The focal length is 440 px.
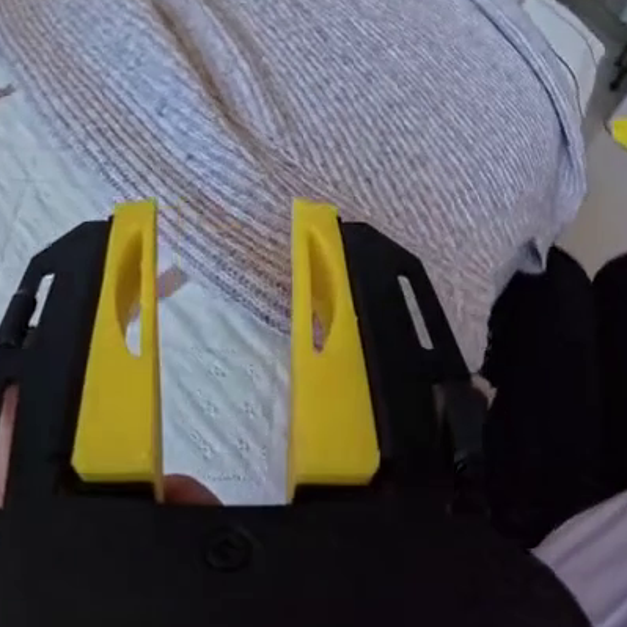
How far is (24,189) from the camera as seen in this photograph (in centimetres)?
22.1

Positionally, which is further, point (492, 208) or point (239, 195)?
point (492, 208)

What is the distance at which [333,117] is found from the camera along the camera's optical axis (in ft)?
1.025

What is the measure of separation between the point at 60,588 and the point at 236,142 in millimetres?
259

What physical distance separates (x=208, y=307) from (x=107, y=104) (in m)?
0.168

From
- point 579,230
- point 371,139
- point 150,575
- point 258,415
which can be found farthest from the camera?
point 579,230

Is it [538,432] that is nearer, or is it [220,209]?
[220,209]

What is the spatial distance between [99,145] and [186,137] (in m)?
0.058

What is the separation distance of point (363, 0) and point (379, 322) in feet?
1.544

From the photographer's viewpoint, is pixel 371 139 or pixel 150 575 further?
pixel 371 139

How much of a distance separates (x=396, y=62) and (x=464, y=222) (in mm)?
170

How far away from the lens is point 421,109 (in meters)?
0.355

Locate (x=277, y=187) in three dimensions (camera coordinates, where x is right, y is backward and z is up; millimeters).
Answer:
(-21, -265, 77)

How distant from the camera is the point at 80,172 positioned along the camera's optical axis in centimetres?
23.8

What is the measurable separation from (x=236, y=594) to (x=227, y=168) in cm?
24.5

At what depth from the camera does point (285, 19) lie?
1.135 ft

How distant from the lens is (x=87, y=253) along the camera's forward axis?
0.090 metres

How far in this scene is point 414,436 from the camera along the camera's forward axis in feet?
0.251

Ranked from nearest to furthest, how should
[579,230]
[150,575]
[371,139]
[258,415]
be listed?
[150,575], [258,415], [371,139], [579,230]

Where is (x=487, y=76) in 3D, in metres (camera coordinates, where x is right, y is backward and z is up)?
(0.199, -0.417, 0.237)

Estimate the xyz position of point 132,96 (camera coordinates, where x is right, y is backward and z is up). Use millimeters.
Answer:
(-126, -269, 153)

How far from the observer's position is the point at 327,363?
84mm

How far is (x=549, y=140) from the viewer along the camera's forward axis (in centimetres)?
43.5
